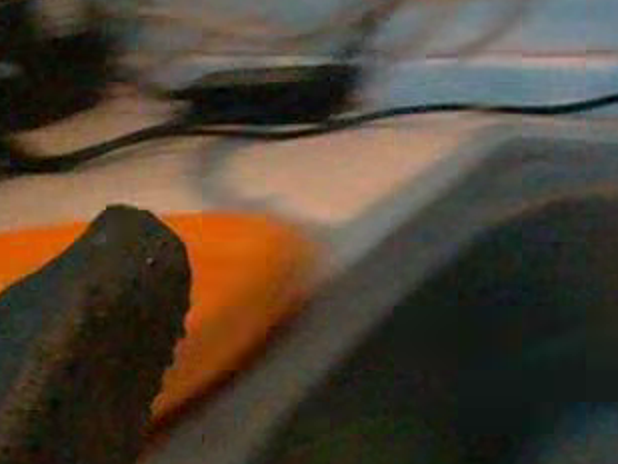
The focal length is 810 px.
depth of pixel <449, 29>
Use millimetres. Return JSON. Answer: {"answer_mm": 556}
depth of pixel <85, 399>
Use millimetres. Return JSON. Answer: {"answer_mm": 74}
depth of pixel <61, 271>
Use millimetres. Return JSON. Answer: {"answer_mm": 86}
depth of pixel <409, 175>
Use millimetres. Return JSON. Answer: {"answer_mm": 480}
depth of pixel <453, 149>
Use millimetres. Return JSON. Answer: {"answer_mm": 501}
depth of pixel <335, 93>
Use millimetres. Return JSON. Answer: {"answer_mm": 584}
